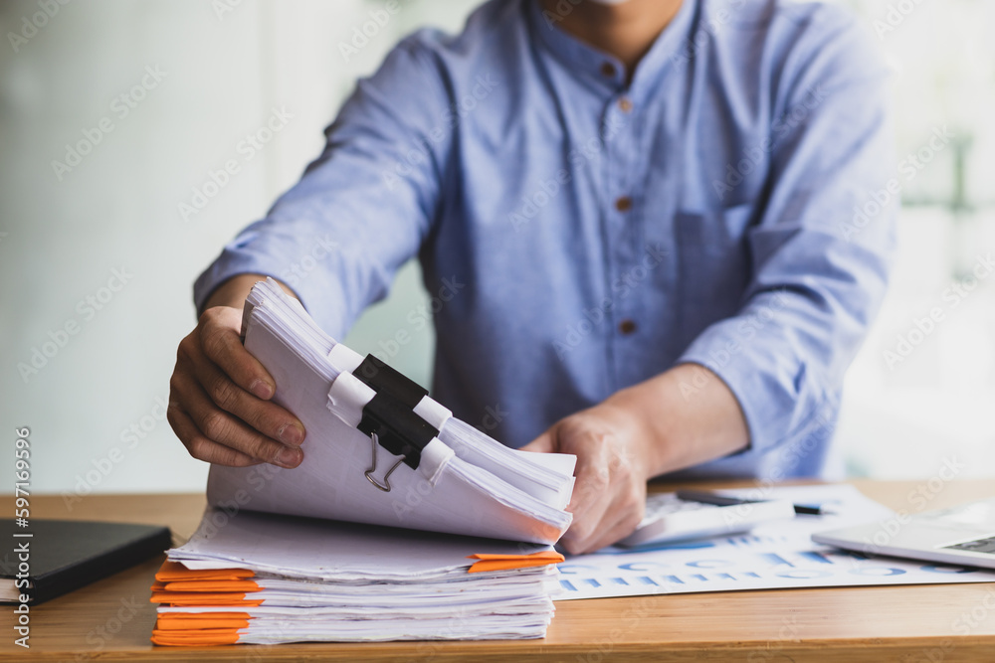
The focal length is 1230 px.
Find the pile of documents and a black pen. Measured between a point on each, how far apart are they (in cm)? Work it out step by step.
Pile of documents: at (385, 506), depth ~ 73.4 cm
Black pen: at (736, 500), depth ~ 97.6 cm
Offset across the image ~ 25.8 cm
Depth offset = 97.6 - 73.4 = 24.2 cm
Distance = sqrt(offset across the image**2 + depth offset**2) = sqrt(25.8**2 + 24.2**2) = 35.4 cm
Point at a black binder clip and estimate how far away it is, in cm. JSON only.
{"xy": [392, 417], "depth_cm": 67.2}
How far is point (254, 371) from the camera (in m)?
0.72
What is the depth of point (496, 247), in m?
1.33
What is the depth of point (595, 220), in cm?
133.7
